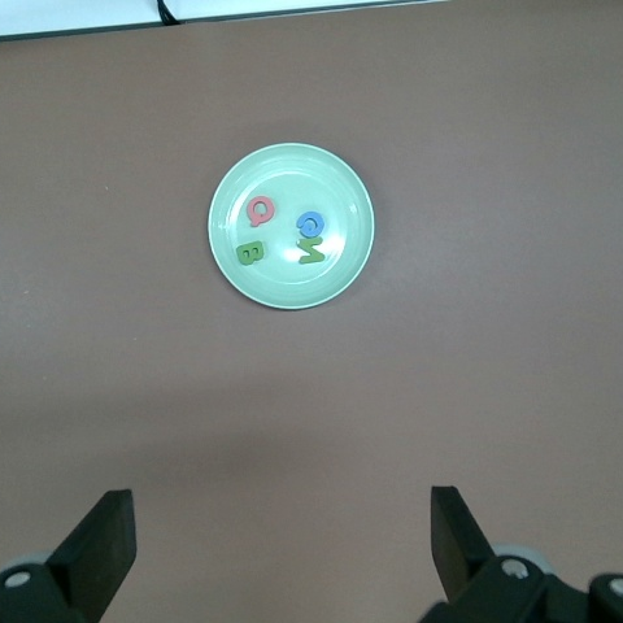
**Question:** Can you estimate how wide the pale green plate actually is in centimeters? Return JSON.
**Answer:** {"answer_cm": 19.8}

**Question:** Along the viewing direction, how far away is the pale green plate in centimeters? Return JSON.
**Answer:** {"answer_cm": 61.5}

